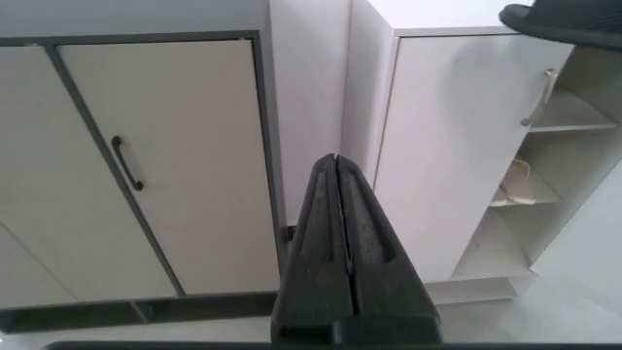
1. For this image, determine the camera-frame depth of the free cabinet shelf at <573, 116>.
26.5 in
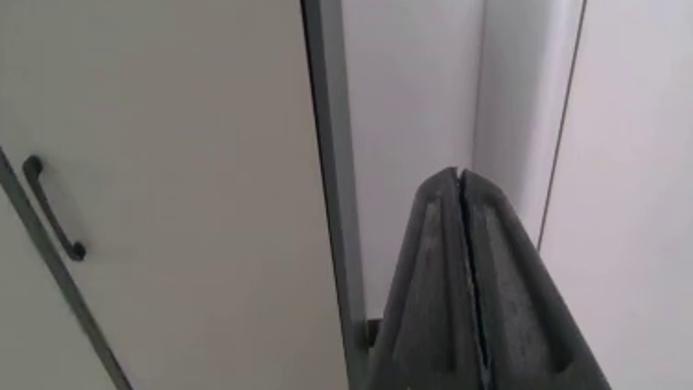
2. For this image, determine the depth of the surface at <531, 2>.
19.8 in
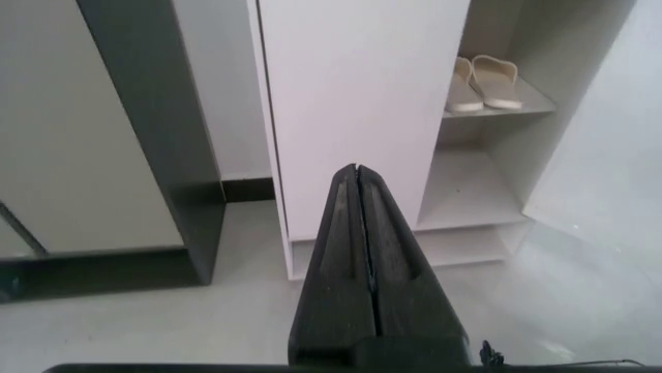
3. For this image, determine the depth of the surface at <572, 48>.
22.3 in
